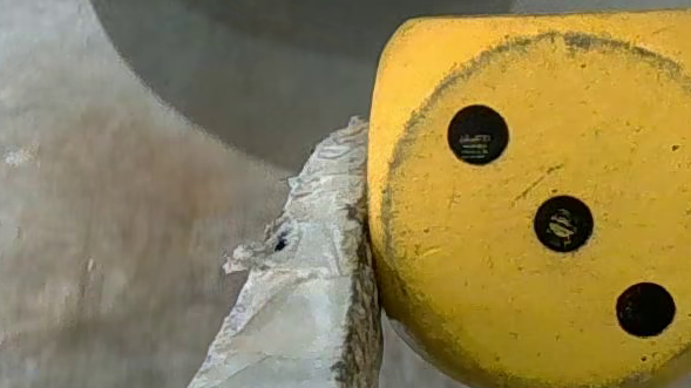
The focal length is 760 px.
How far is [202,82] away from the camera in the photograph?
2.880 ft

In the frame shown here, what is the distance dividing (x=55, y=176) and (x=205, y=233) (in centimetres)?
19.3

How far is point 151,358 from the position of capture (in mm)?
754

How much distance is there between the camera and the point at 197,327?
75.2 centimetres

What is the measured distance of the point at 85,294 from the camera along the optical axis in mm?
801

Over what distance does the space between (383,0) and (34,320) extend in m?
0.487

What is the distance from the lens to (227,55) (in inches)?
34.86

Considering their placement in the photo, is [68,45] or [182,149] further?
[68,45]

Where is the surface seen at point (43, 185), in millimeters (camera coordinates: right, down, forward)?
(-312, -9, 873)

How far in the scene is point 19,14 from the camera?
0.992 m

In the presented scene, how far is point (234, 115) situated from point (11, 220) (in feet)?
0.830

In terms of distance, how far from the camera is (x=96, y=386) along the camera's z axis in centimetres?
75.6

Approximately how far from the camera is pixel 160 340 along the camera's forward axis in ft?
2.488

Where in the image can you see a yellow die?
(567, 204)

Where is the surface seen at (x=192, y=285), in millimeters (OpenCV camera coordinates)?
(-143, 89, 774)

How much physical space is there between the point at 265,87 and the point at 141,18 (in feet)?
0.643
